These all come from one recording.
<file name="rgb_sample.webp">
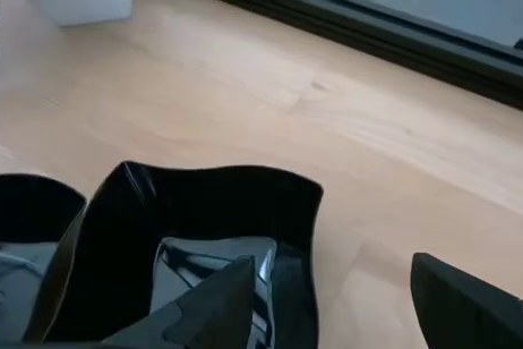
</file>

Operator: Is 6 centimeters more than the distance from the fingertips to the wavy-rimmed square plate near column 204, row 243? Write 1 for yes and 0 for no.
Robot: 0
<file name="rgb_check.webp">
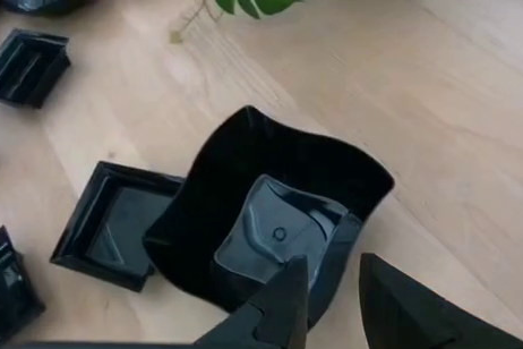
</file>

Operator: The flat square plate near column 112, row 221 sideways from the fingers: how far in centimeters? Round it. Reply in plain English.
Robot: Should be 12 centimeters left.
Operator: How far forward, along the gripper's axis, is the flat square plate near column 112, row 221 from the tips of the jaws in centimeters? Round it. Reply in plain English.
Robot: Roughly 10 centimeters ahead of the tips.
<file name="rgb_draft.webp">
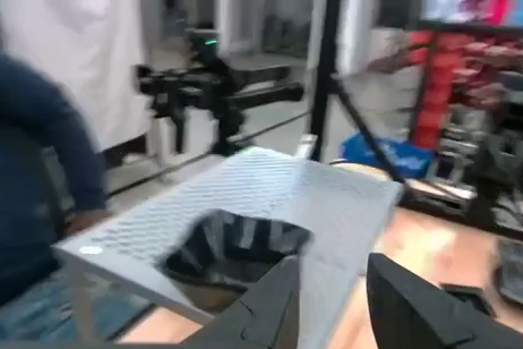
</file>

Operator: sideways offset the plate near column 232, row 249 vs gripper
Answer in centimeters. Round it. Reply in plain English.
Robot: Roughly 6 centimeters left for the plate near column 232, row 249.
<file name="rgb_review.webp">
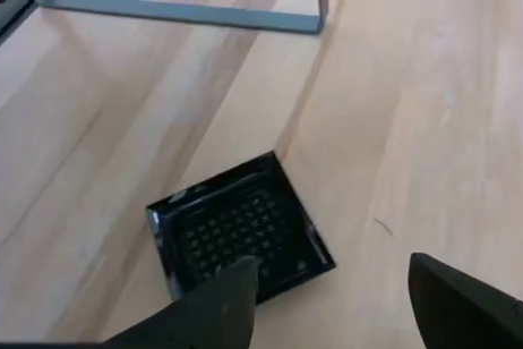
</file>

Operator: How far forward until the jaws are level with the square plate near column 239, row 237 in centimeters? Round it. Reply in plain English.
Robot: It's 5 centimeters.
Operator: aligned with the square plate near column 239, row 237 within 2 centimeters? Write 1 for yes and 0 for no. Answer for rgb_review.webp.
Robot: 0
